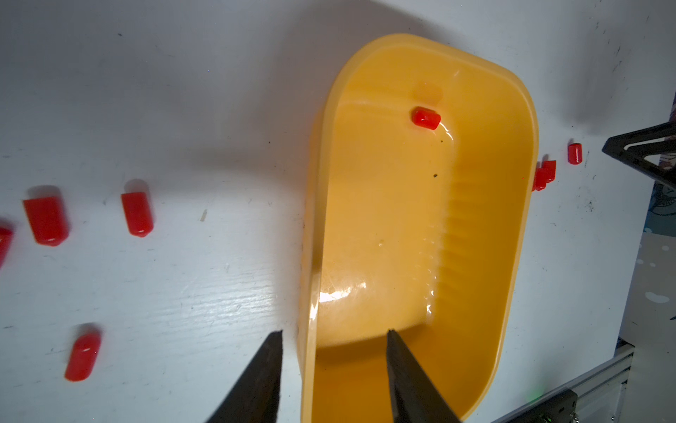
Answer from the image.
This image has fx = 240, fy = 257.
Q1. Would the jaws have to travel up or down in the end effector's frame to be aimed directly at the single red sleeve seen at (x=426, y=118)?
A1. up

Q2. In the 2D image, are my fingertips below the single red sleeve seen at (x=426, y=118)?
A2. yep

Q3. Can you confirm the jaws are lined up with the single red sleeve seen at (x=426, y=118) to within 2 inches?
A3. nope

